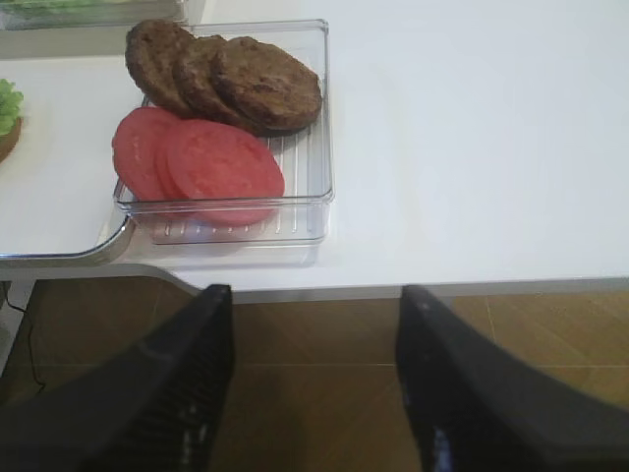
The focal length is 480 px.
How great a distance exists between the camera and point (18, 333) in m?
1.210

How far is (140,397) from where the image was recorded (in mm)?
67

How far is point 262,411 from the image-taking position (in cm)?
108.4

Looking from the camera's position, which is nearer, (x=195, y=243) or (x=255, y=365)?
(x=195, y=243)

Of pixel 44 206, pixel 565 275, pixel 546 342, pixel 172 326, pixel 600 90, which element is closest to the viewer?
pixel 172 326

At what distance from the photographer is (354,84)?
1.398ft

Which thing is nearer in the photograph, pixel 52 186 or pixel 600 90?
pixel 52 186

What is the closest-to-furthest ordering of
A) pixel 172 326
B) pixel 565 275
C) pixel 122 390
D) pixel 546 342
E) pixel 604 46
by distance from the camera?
pixel 122 390, pixel 172 326, pixel 565 275, pixel 604 46, pixel 546 342

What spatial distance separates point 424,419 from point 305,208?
24.9cm

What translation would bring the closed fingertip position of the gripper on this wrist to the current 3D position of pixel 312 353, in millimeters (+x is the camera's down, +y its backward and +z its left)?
(293, -1033, 12)

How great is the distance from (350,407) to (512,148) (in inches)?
33.58

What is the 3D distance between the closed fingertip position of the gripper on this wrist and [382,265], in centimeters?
19.8

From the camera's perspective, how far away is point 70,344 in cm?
118.6

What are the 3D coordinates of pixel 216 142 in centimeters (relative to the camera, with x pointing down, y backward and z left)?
(-5.4, -33.0, 6.9)

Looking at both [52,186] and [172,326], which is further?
[52,186]

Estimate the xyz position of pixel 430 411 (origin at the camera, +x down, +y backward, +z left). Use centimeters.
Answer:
(3.7, -9.4, -2.2)

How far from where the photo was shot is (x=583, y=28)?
462 millimetres

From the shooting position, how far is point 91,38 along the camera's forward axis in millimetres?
451

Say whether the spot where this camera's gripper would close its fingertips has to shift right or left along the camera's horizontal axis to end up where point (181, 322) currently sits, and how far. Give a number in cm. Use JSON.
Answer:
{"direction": "left", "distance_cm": 2.7}

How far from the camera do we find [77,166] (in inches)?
14.79

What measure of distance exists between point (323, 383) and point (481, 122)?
86.1 centimetres

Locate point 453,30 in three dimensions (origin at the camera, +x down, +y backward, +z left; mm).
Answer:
(-184, -468, -132)

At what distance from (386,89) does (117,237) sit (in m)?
0.252

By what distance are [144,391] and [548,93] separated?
0.426 meters

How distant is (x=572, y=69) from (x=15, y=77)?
0.504 m

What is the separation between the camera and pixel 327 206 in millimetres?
331

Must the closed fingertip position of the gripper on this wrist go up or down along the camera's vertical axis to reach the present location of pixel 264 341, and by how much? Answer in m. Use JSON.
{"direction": "down", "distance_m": 0.271}
